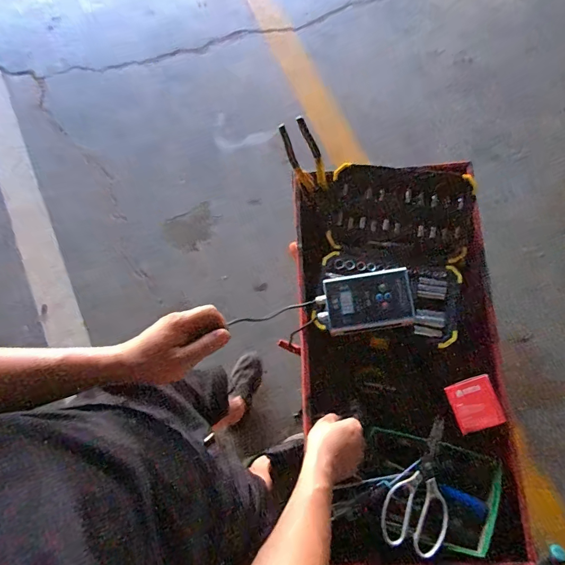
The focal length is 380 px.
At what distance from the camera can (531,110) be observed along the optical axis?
1.522 metres

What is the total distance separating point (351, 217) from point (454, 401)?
37.8cm

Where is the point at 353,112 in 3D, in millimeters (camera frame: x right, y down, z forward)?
(352, -789, 1859)

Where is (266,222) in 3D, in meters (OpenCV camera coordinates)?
(-0.050, -0.224, 1.537)

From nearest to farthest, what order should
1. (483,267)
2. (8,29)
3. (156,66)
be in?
1. (483,267)
2. (156,66)
3. (8,29)

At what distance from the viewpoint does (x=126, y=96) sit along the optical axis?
1.933 meters

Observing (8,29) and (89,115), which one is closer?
(89,115)

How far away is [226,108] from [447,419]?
1.694 meters

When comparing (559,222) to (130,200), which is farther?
(130,200)

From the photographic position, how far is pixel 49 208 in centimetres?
187.5

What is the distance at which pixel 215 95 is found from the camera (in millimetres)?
1886

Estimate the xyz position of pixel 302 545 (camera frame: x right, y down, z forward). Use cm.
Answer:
(2.3, 28.9, 39.0)

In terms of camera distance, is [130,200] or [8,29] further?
[8,29]

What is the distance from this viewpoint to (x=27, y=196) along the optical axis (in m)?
1.911

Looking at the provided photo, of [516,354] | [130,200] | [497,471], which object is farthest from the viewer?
[130,200]

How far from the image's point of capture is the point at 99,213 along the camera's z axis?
1.802 metres

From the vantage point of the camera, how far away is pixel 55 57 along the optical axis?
199.4cm

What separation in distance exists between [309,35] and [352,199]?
1.523m

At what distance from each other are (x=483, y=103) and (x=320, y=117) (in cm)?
72.0

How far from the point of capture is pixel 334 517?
0.549 meters

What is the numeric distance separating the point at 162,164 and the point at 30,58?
831mm

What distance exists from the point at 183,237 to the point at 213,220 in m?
0.142

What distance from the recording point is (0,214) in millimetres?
1840
